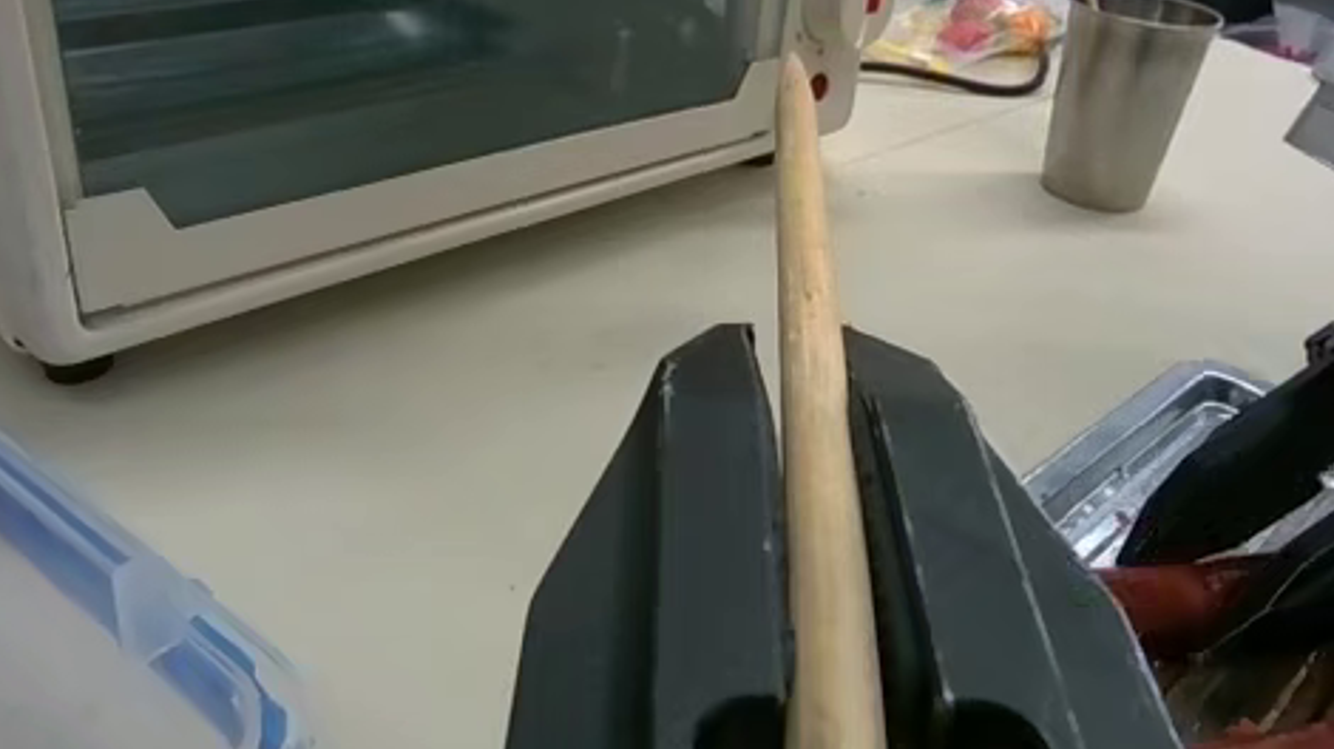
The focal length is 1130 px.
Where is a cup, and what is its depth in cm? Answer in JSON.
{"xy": [1136, 49], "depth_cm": 46.2}
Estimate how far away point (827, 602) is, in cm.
6.4
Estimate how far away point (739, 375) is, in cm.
8.1
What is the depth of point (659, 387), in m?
0.081
